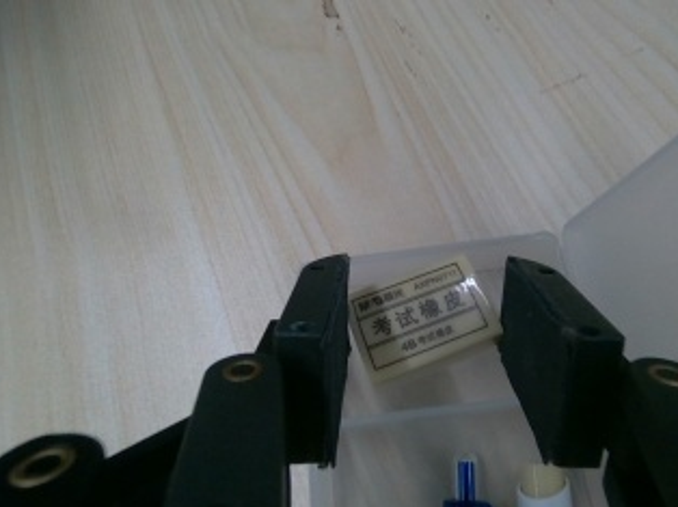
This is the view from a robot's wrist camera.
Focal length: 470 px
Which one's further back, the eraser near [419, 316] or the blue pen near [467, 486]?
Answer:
the blue pen
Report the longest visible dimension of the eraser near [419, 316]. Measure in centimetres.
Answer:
2.6 centimetres
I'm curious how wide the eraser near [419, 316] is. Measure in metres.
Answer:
0.016 metres
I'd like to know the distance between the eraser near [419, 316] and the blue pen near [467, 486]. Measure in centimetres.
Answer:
5.4 centimetres
